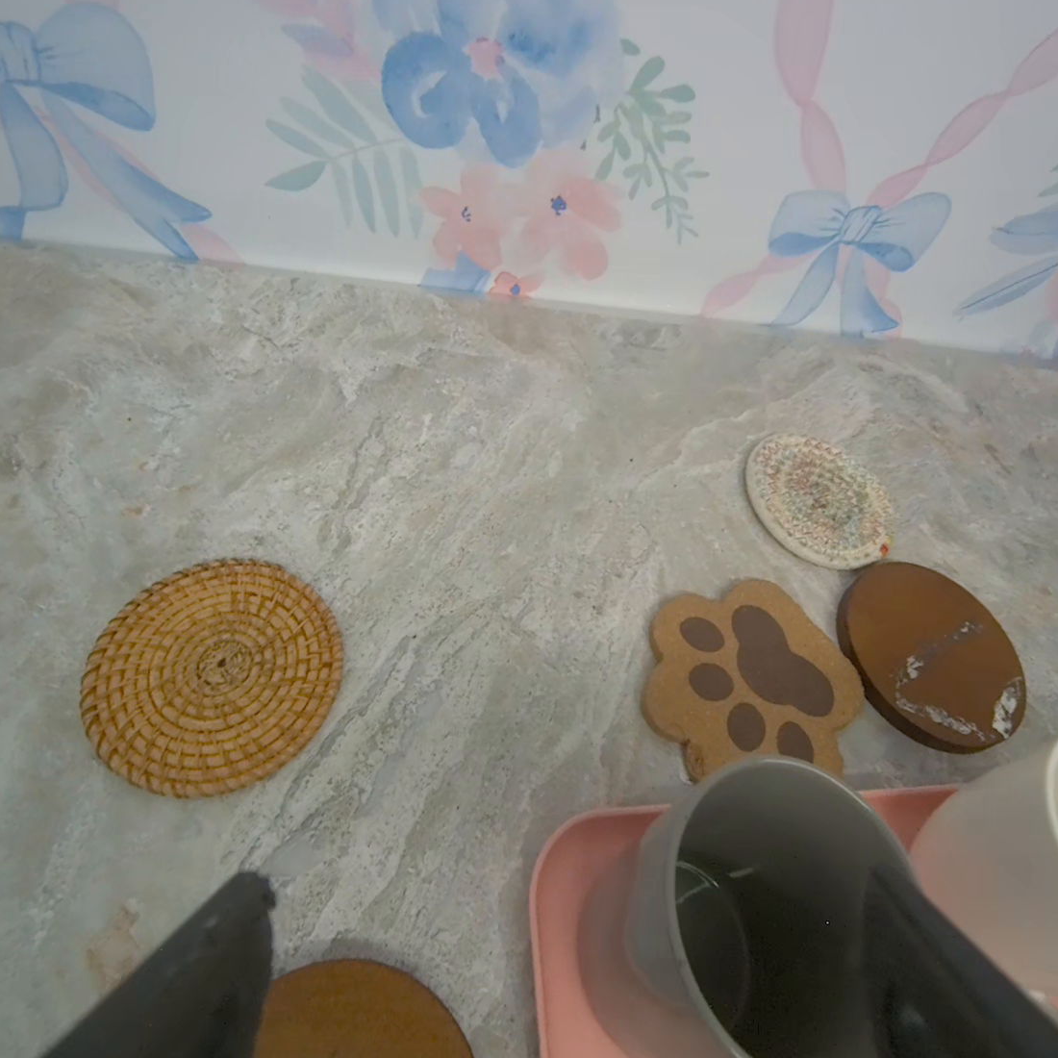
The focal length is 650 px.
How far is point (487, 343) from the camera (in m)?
0.447
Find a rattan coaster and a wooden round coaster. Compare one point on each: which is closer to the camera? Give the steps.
Rattan coaster: pixel (212, 681), depth ≈ 28.6 cm
Wooden round coaster: pixel (929, 649), depth ≈ 36.3 cm
Compare the depths: 28.6 < 36.3
Closer: rattan coaster
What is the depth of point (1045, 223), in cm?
51.0
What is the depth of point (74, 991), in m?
0.226
